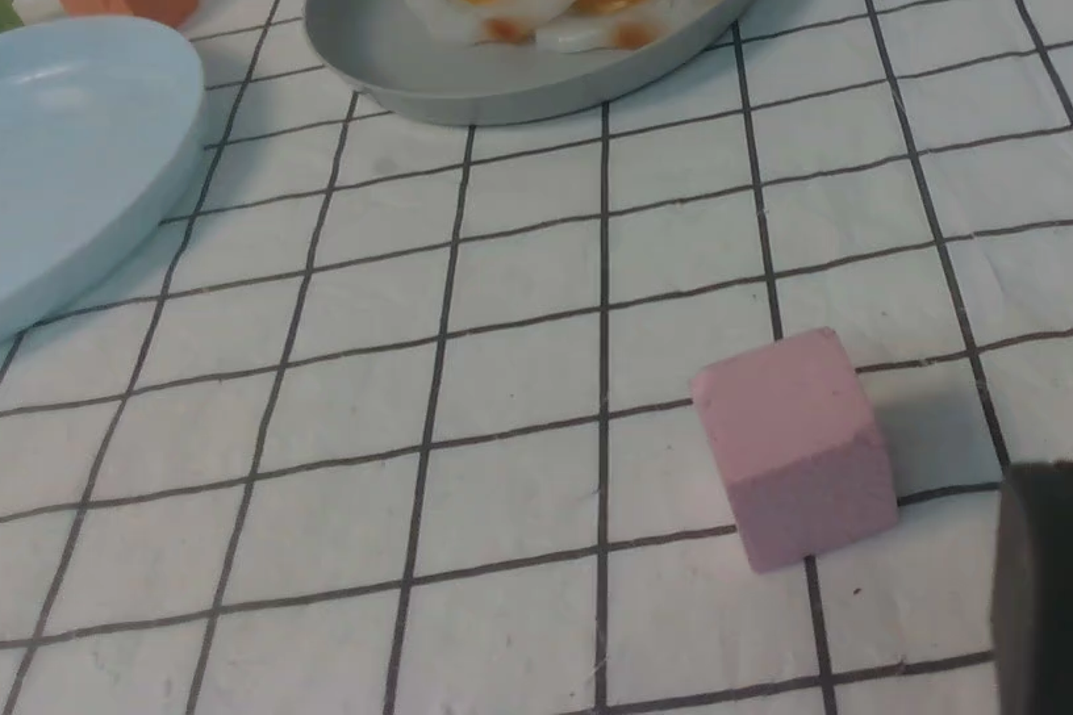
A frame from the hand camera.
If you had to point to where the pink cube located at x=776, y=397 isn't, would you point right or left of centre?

left

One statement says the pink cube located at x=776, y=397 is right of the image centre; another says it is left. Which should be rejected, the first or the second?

the second

